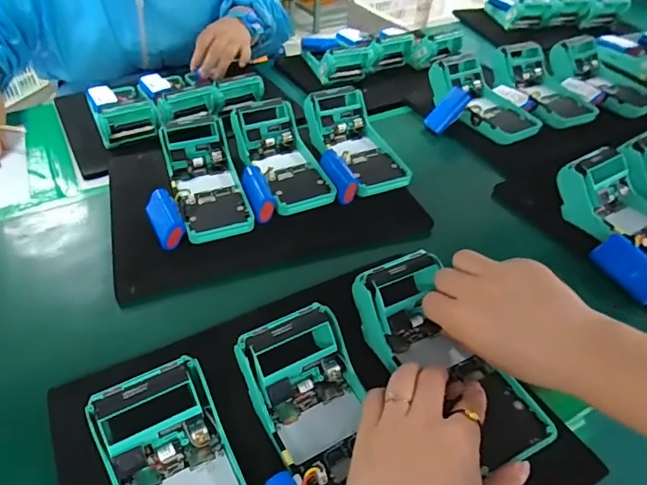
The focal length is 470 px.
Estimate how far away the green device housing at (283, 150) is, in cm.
58.7
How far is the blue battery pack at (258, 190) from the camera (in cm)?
53.9
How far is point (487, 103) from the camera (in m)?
0.654
